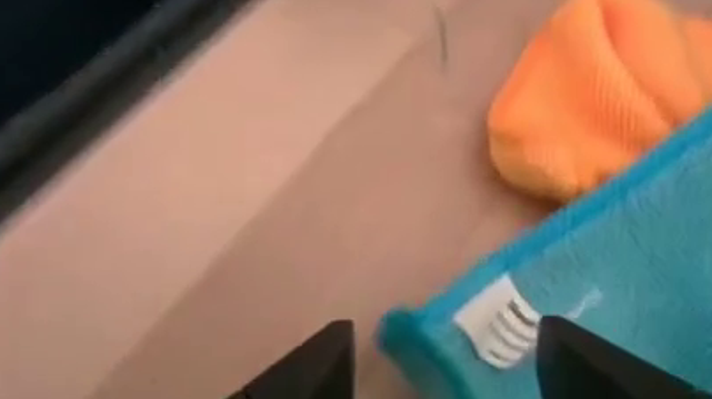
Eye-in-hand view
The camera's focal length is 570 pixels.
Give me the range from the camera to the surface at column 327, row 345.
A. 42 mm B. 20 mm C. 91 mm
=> C. 91 mm
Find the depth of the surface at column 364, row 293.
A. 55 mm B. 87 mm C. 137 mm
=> C. 137 mm
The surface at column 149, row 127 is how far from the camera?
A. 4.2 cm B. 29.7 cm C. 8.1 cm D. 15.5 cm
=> D. 15.5 cm
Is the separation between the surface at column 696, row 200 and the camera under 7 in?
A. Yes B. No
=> A. Yes
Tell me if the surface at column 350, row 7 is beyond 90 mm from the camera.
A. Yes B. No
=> A. Yes
